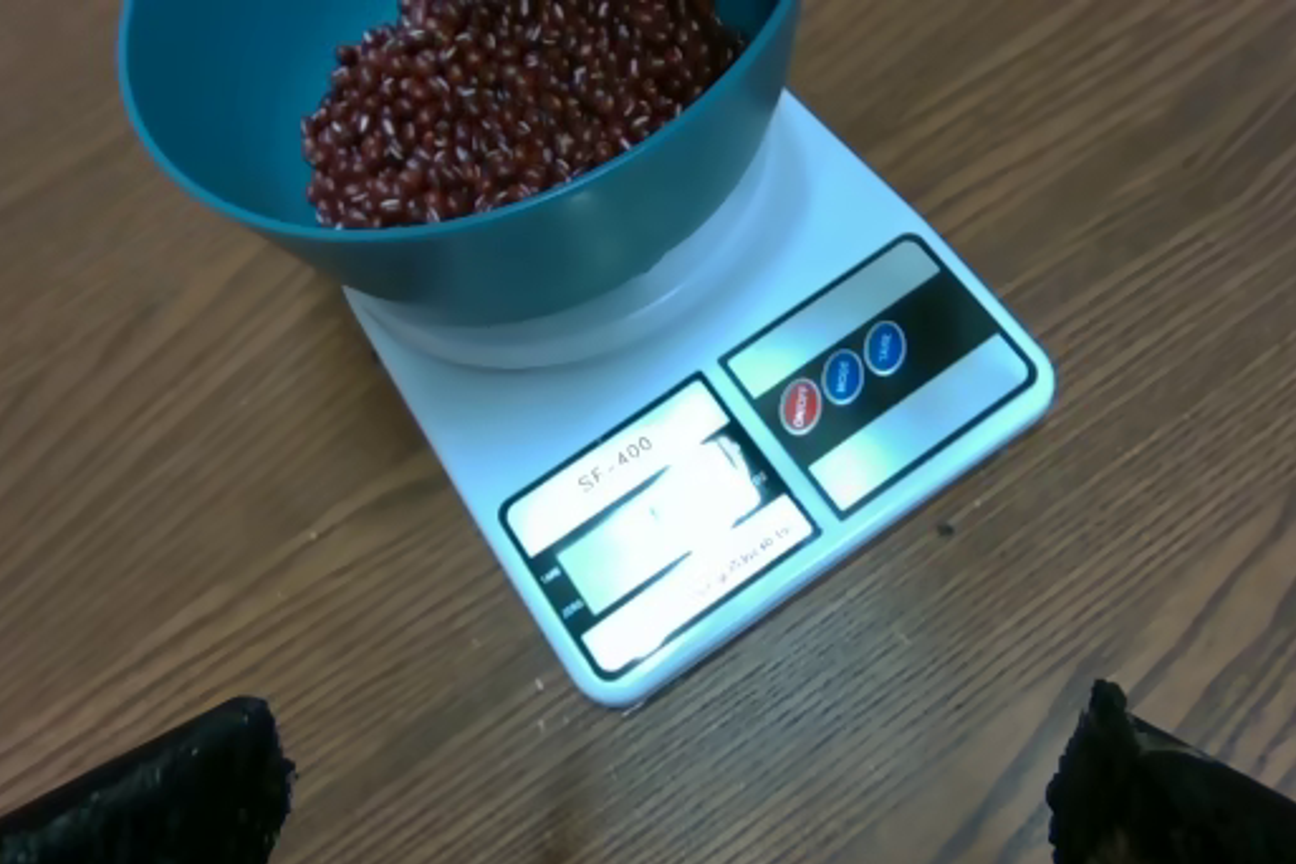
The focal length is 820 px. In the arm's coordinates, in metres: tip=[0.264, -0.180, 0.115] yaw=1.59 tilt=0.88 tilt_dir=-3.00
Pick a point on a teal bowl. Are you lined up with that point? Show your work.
Teal bowl: pixel (226, 61)
Spot straight below the gripper: (756, 786)
Error right in the image ≈ -0.131 m
Error up in the image ≈ 0.178 m
Image right, in the arm's axes = (cos(yaw), sin(yaw)) = (cos(1.59), sin(1.59)) = (-0.019, 1.000)
Image up, in the arm's axes = (-sin(yaw), cos(yaw)) = (-1.000, -0.019)
Move = error right × image right + error up × image up = -0.131 × (-0.019, 1.000) + 0.178 × (-1.000, -0.019) = (-0.176, -0.134) m
Target = tip + move = (0.264, -0.180) + (-0.176, -0.134) = (0.088, -0.314) m
Distance to move = √((-0.176)² + (-0.134)²) = 0.221 m
Lined up (within 0.02 m)? 0.221 ≥ 0.02, so no
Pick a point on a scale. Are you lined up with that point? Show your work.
Scale: pixel (693, 430)
Spot straight below the gripper: (756, 786)
Error right in the image ≈ -0.012 m
Error up in the image ≈ 0.089 m
Image right, in the arm's axes = (cos(yaw), sin(yaw)) = (cos(1.59), sin(1.59)) = (-0.019, 1.000)
Image up, in the arm's axes = (-sin(yaw), cos(yaw)) = (-1.000, -0.019)
Move = error right × image right + error up × image up = -0.012 × (-0.019, 1.000) + 0.089 × (-1.000, -0.019) = (-0.089, -0.014) m
Target = tip + move = (0.264, -0.180) + (-0.089, -0.014) = (0.175, -0.194) m
Distance to move = √((-0.089)² + (-0.014)²) = 0.090 m
Lined up (within 0.02 m)? 0.090 ≥ 0.02, so no
